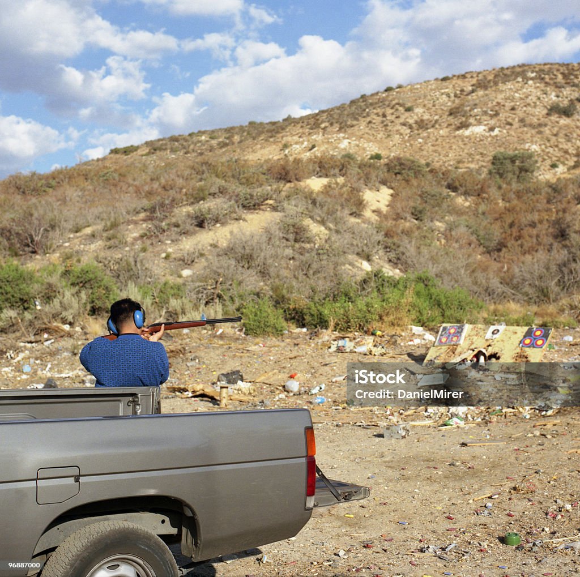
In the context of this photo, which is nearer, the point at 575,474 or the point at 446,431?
the point at 575,474

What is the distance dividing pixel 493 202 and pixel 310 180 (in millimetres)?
8490

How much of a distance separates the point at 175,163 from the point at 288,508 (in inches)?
1358

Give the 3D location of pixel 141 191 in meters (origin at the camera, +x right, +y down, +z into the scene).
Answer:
(-5.14, -3.36, 20.98)

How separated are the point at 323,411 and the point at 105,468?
6723 millimetres

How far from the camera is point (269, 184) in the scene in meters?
22.2

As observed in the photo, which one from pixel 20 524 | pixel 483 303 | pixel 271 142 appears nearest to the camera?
pixel 20 524

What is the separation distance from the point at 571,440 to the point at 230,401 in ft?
16.2

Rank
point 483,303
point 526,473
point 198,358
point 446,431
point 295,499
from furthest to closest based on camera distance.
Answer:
point 483,303
point 198,358
point 446,431
point 526,473
point 295,499

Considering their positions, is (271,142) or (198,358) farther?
(271,142)

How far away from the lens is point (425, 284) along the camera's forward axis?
15.6m

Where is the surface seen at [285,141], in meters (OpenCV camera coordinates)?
(-0.30, -10.45, 43.09)

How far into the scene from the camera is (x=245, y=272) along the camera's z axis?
51.1ft

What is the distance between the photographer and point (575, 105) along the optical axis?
42406mm

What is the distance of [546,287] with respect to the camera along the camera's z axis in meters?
16.9

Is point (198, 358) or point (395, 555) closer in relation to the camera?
point (395, 555)

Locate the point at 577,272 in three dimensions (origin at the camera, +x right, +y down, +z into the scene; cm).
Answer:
(810, -45, 1705)

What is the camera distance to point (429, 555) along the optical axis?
14.4 feet

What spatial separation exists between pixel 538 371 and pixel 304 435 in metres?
7.56

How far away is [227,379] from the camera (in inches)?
408

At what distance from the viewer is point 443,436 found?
7.82m

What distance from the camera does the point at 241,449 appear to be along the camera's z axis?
3078 mm

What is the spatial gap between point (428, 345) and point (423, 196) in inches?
559
